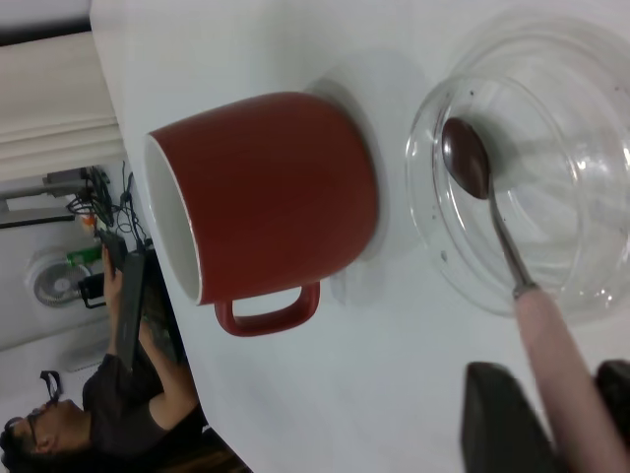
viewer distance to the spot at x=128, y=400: 73 inches.
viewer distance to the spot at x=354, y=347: 13 inches.
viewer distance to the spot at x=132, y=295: 51 inches.
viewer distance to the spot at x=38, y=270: 100 inches.
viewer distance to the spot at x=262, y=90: 14 inches.
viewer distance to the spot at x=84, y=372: 105 inches.
